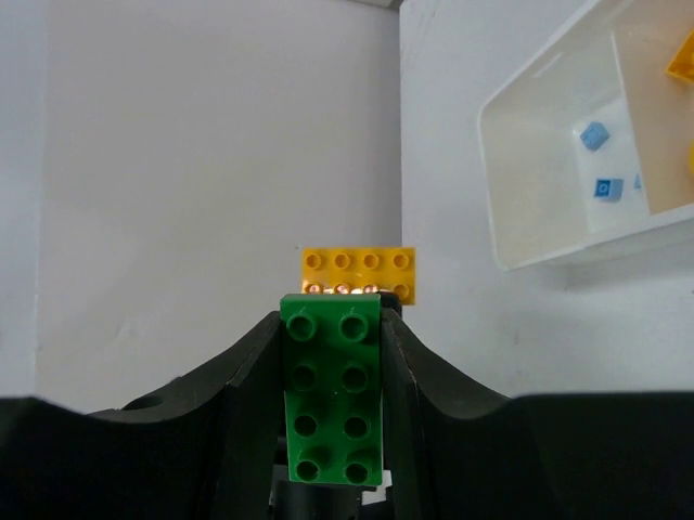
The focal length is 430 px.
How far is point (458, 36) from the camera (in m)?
0.557
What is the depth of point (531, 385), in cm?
42.4
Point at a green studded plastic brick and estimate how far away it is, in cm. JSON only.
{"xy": [333, 395], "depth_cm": 13.1}
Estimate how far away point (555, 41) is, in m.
0.275
